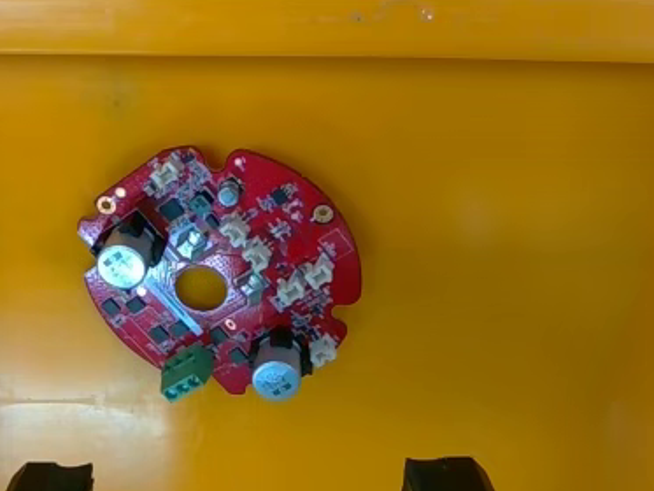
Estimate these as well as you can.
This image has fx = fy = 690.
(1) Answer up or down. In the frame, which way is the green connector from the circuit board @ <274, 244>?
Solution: Down
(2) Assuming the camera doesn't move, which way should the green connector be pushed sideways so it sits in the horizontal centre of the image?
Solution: Right
